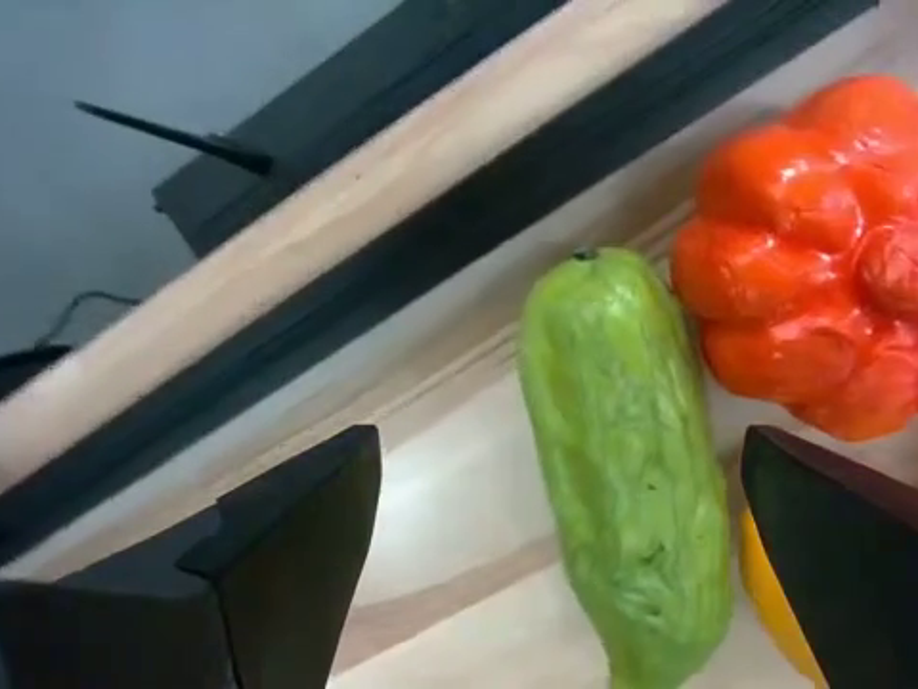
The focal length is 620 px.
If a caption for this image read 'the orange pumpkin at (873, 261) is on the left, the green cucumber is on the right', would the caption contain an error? yes
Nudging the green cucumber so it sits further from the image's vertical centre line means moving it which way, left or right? right
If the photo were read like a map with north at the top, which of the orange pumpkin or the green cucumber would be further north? the orange pumpkin
